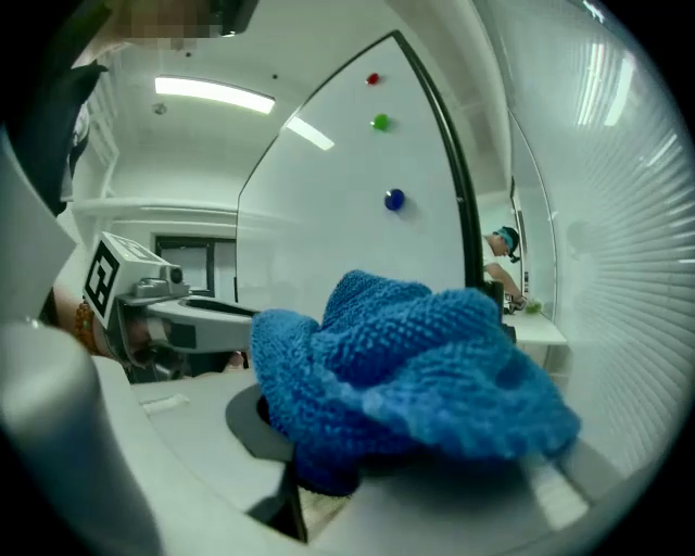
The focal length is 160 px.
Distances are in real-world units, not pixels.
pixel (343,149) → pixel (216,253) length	2628 mm
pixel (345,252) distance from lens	279 mm
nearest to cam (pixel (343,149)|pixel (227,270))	pixel (343,149)
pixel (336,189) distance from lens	289 mm
